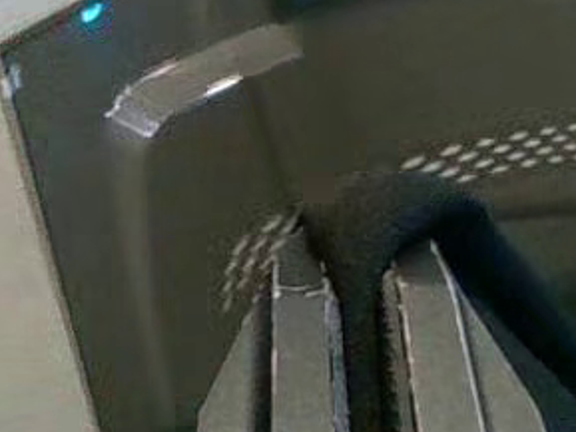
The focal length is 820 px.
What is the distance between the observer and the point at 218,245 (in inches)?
16.00

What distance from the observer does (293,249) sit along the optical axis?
9.7 centimetres

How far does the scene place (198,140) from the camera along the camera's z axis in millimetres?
396

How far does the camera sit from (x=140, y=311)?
1.319ft

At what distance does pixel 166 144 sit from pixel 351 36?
0.376ft

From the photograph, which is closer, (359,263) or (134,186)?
(359,263)

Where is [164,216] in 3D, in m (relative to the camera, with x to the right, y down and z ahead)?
(-0.061, 0.000, 0.395)

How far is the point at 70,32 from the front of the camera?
37.2cm

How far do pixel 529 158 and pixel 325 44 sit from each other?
0.149 m

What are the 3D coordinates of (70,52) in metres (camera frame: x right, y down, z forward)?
(-0.104, -0.078, 0.373)

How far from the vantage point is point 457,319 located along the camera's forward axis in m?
0.084

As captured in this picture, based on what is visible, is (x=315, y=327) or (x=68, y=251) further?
(x=68, y=251)

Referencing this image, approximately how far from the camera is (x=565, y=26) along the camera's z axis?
477 millimetres

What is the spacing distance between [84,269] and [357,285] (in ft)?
1.078

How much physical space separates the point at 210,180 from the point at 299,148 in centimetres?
5.1

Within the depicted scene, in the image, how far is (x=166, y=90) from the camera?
387 millimetres

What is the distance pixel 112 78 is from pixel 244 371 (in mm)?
319

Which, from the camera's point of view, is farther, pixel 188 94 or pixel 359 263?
pixel 188 94

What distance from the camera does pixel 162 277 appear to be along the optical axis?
40.0cm

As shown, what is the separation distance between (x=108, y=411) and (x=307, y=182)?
15.6cm

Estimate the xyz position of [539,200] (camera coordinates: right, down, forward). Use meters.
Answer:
(0.149, -0.010, 0.488)
